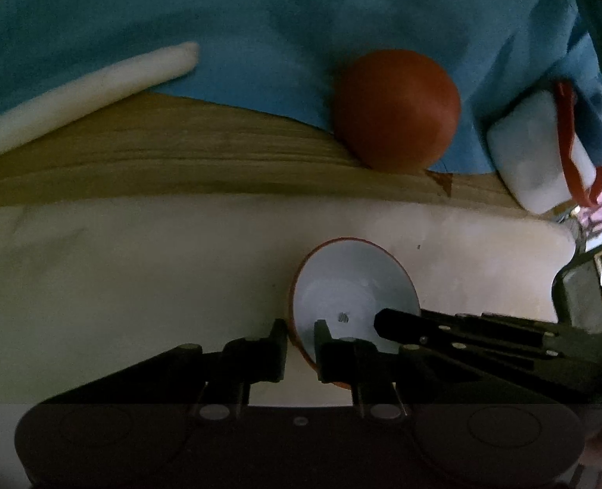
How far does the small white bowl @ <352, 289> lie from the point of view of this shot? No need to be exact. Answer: 18 cm
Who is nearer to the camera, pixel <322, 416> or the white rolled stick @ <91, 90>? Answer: Pixel <322, 416>
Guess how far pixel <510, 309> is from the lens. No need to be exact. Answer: 26 cm
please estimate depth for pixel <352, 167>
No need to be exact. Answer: 16 cm
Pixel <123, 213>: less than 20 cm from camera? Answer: Yes
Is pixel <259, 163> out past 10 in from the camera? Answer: No
